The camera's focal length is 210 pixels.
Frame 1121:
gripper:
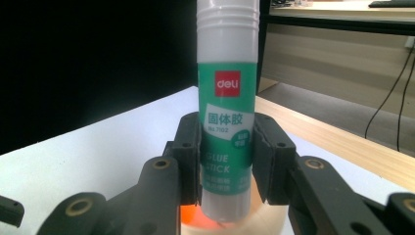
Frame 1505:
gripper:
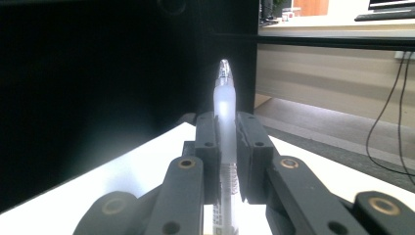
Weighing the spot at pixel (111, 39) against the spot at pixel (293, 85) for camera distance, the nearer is the spot at pixel (111, 39).
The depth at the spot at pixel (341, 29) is 105 centimetres.
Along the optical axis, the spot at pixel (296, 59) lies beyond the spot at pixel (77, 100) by 66 centimetres.
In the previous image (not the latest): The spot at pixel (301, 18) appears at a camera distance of 94 centimetres.
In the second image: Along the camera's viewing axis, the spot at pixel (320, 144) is 146 centimetres out.
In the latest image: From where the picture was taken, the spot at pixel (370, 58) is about 107 centimetres away.
